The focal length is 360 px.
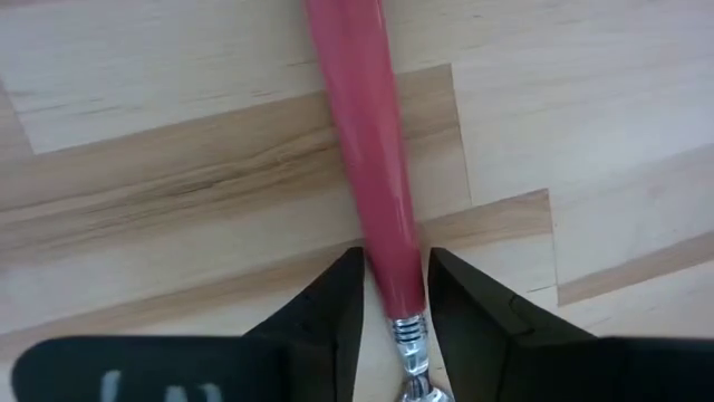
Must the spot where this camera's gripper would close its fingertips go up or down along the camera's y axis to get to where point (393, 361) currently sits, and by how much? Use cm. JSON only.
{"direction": "down", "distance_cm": 2.6}

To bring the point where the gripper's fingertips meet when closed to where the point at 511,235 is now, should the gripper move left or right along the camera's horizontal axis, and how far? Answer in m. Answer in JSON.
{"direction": "right", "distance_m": 0.029}

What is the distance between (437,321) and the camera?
0.311 ft

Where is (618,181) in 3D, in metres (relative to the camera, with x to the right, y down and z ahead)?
(0.068, -0.006, 0.094)

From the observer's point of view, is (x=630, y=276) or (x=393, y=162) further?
(x=630, y=276)

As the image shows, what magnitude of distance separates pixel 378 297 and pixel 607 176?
0.067 meters

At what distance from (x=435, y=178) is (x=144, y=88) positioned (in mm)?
66

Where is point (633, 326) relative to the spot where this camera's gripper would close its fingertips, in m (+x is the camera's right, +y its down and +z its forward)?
(0.073, 0.019, 0.000)

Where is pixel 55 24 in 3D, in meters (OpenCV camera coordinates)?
(-0.057, -0.034, 0.067)

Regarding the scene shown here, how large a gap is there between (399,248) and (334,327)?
3.2 centimetres

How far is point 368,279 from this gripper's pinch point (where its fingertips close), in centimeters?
1.7

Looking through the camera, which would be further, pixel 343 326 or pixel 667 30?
pixel 667 30

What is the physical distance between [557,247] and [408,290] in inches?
1.64

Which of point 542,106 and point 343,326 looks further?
point 542,106

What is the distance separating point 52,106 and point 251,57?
1.57 inches

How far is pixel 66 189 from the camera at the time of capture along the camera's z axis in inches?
2.93

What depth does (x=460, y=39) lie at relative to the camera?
79 millimetres

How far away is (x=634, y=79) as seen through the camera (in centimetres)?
8.7

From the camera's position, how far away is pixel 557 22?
0.267 feet

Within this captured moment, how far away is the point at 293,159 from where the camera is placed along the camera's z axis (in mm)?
82

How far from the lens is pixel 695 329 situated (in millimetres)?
114

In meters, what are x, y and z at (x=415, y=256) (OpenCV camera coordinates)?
(0.014, 0.013, 0.089)

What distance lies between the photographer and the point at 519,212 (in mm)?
91

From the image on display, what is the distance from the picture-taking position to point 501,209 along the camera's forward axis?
0.091 m

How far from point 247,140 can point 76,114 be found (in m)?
0.033
